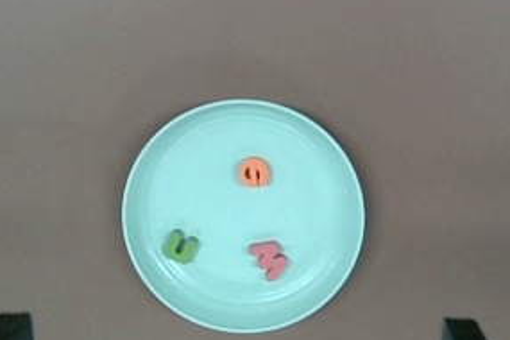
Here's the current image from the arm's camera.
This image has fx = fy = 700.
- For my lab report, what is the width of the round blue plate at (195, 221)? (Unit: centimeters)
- 19.8 cm
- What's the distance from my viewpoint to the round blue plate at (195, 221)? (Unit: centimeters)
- 58.8 cm
